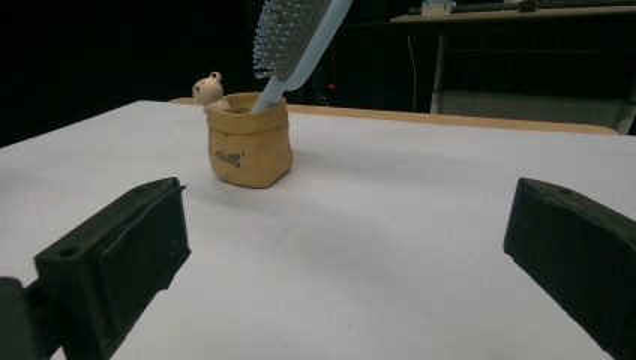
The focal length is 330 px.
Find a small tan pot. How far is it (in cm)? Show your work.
Position in the image: (251, 153)
Opposite edges: (208, 142), (288, 138)
Apparent size = sqrt((288 - 208)**2 + (142 - 138)**2) = 80 px
True size ~ 7.7 cm
Distance from the camera = focal length * true size / apparent size = 330 * 7.7 / 80 = 31.8 cm
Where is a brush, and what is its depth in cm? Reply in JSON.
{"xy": [299, 23], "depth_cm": 21.9}
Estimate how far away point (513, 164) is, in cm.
32.4
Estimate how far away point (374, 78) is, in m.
1.691
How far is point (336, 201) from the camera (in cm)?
29.0
